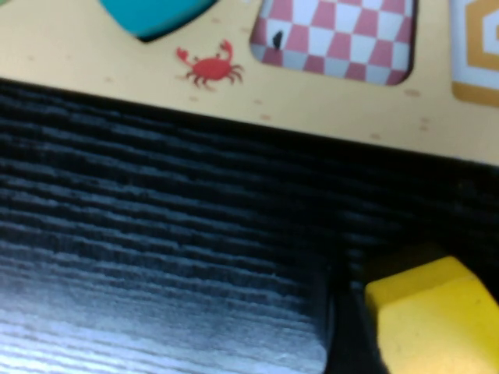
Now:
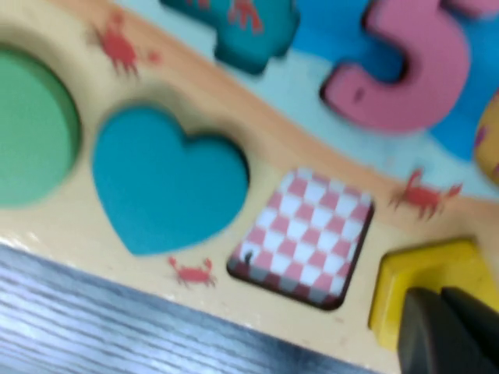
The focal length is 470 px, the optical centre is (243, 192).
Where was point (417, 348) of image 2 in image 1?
on the gripper
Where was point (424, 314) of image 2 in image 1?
on the gripper
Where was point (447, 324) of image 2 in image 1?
on the gripper
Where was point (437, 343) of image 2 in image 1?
on the gripper
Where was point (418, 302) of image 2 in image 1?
on the gripper
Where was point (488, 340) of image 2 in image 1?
on the gripper
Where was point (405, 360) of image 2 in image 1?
on the gripper
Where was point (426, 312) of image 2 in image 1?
on the gripper
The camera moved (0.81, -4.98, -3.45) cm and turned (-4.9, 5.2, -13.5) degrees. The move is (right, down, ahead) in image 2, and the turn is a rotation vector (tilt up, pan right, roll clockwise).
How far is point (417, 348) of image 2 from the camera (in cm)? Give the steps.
Match in image 1: it moves with the camera, so can't triangulate
Depth ~ 10.0 cm
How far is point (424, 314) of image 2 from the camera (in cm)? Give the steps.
Match in image 1: it moves with the camera, so can't triangulate
Depth ~ 9.7 cm
